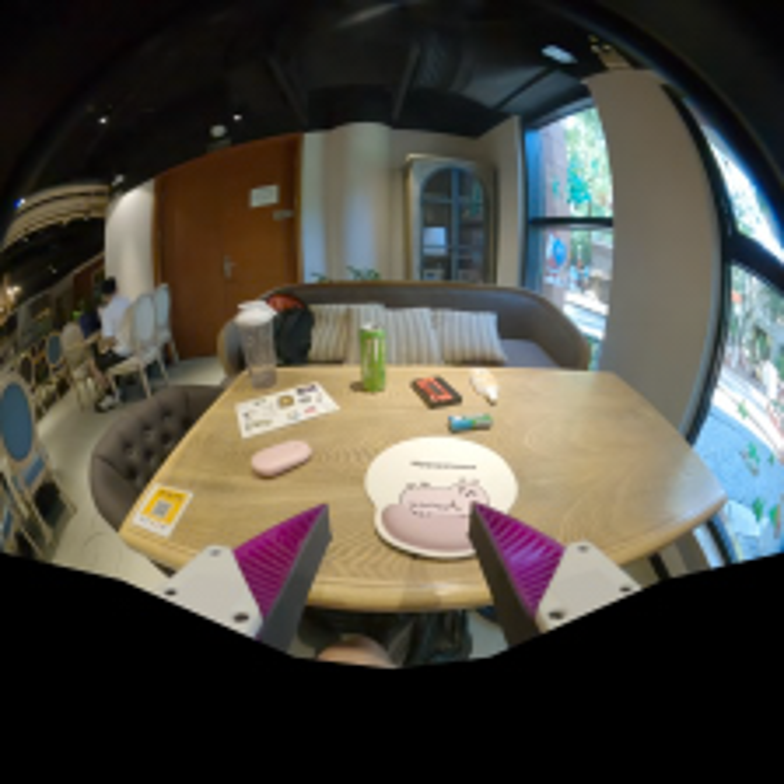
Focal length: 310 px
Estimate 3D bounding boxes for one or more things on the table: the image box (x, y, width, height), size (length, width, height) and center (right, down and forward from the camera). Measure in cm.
1. pink case: [382, 504, 90, 49], [11.7, 5.1, 1.6], [4.3, 17.7, 36.0] cm

